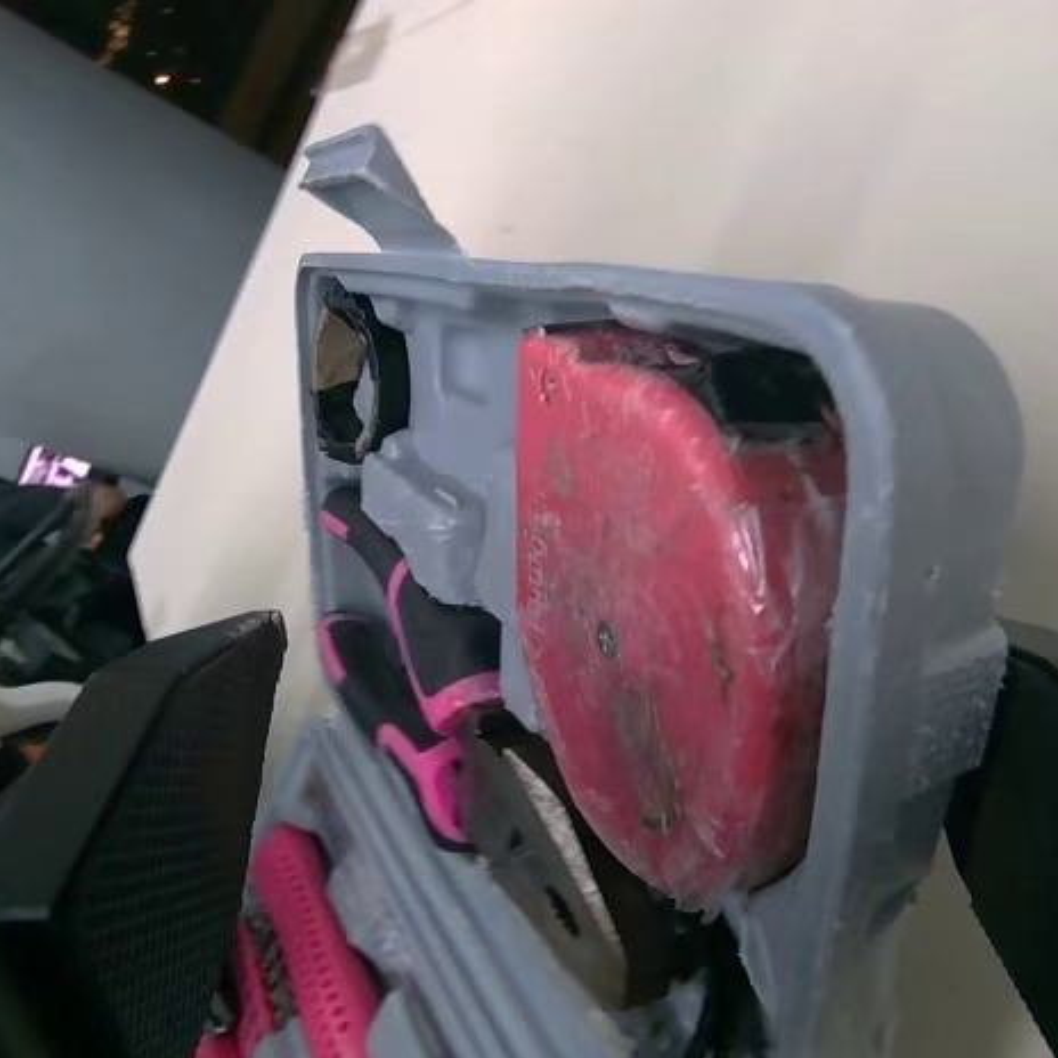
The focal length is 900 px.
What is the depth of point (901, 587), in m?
0.06
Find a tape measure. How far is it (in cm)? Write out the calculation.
Location: (650, 614)
Edge pixels: (675, 897), (683, 349)
Size in the image = √((683 − 675)² + (897 − 349)²) = 548 px
True size ≈ 5.3 cm
Depth = focal length × true size ÷ size in the image = 900 × 5.3 ÷ 548 = 8.7 cm
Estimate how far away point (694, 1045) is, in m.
0.11
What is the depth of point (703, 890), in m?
0.08
